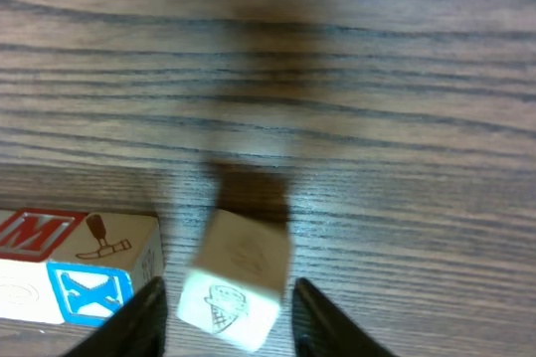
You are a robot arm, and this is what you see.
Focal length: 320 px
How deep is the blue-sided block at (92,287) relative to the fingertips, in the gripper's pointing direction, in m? 0.011 m from the fingertips.
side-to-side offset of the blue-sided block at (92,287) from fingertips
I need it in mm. Estimate: 45 mm to the left.
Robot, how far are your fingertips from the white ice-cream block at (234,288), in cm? 0.3 cm away.
